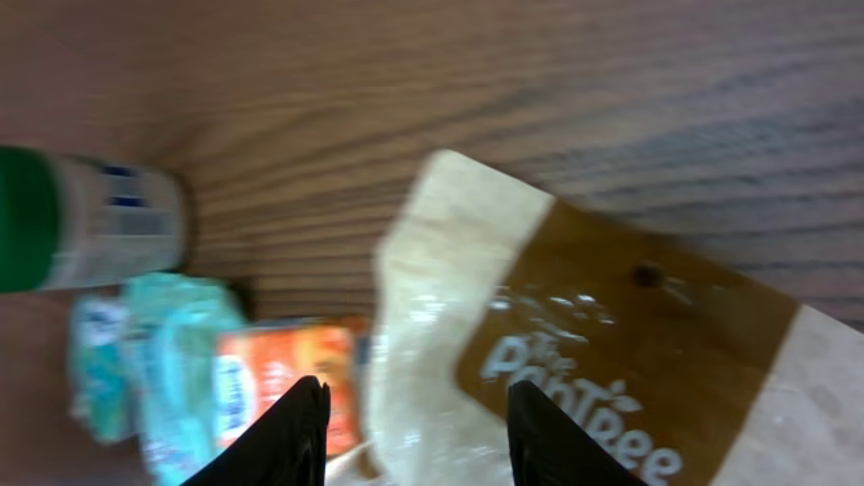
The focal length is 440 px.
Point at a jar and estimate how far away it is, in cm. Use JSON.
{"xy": [91, 211], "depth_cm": 19.6}
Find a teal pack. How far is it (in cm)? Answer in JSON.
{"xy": [184, 309], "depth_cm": 20.4}
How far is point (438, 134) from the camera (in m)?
0.175
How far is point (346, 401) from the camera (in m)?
0.168
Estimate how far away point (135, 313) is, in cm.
22.1
